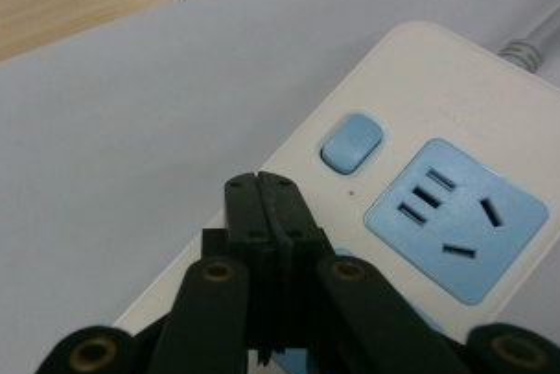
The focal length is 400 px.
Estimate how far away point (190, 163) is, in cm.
15.7
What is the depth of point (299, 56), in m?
0.165
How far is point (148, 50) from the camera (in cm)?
17.9
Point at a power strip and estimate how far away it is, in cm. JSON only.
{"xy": [478, 142], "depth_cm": 11.0}
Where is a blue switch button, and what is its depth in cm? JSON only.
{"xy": [352, 142], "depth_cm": 11.4}
